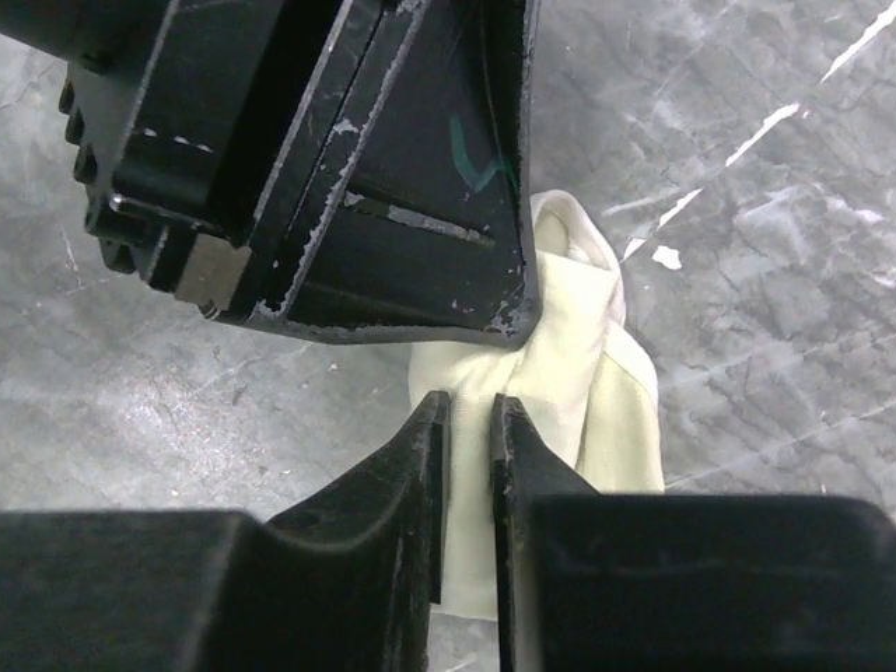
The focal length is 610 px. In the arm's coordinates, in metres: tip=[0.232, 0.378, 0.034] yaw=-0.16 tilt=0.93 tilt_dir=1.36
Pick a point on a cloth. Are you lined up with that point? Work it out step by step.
Cloth: at (578, 374)
Going straight down, the gripper lands at: (477, 408)
Error right in the picture ≈ 0.026 m
Error up in the picture ≈ 0.008 m
Picture right, in the arm's axes = (cos(yaw), sin(yaw)) = (cos(-0.16), sin(-0.16)) = (0.987, -0.159)
Picture up, in the arm's axes = (-sin(yaw), cos(yaw)) = (0.159, 0.987)
Move = error right · picture right + error up · picture up = 0.026 · (0.987, -0.159) + 0.008 · (0.159, 0.987) = (0.027, 0.004) m
Target = tip + move = (0.232, 0.378) + (0.027, 0.004) = (0.259, 0.382) m
Distance to move = √(0.027² + 0.004²) = 0.027 m
Lined up (within 0.02 m)? 0.027 ≥ 0.02, so no
